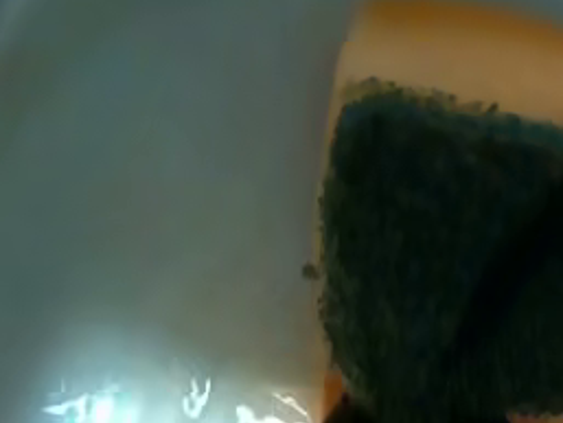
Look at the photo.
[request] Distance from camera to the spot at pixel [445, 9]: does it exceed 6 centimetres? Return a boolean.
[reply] True
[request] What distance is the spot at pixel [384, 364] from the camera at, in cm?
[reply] 8.6 centimetres from the camera.
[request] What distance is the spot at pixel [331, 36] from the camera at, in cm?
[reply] It's 8.8 centimetres away.
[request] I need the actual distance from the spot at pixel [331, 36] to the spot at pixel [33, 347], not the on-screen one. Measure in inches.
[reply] Best guess: 2.2 inches.
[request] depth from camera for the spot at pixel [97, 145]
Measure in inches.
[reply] The camera is 3.6 inches from the spot at pixel [97, 145].
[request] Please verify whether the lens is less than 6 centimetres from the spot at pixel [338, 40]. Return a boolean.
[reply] False
